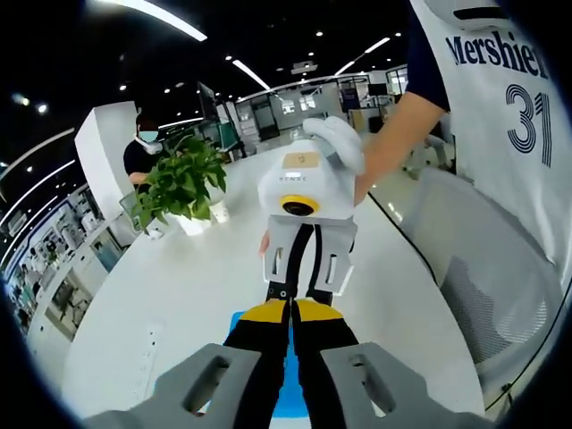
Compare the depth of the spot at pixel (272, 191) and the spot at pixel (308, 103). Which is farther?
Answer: spot at pixel (308, 103)
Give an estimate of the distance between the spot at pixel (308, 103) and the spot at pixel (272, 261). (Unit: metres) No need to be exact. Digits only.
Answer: 5.8
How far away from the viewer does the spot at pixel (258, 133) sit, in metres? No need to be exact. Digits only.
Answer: 5.3
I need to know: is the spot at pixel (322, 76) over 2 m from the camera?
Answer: yes
